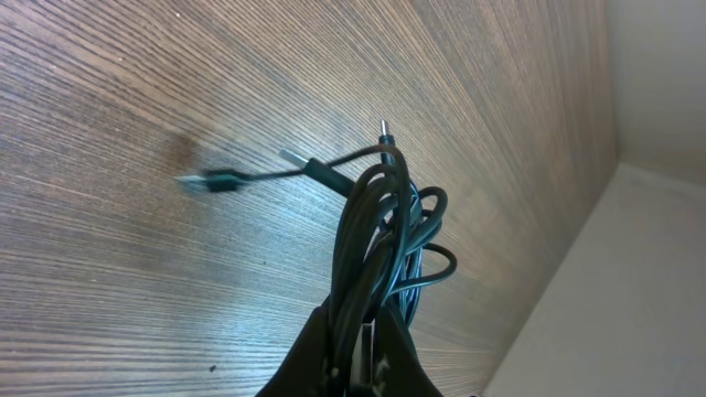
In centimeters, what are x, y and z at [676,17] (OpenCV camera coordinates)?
(38.2, -21.6, 42.0)

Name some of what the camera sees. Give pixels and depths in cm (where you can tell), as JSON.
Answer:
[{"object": "slim plug", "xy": [215, 180], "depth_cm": 20.7}, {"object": "table", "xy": [134, 288], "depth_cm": 20.1}, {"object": "cables", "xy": [380, 238]}]

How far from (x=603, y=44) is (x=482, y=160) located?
0.919 ft

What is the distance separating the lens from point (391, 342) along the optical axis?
0.07 meters

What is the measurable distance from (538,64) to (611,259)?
579 mm

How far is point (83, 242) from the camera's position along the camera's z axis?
0.17m

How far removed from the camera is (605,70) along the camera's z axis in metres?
0.53

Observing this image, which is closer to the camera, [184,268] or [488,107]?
[184,268]

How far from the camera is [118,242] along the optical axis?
0.19m

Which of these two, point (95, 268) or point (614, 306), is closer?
point (95, 268)

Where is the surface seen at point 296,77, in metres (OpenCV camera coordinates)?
(-0.035, -0.073, 0.215)

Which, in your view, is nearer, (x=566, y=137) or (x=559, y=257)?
(x=566, y=137)

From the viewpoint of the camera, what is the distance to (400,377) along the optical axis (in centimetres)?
5.9

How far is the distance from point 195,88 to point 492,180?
0.35 metres

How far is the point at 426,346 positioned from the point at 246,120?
42.0 cm

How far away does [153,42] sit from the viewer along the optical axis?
6.41 inches

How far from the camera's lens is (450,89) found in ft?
1.03

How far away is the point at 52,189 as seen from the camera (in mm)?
159
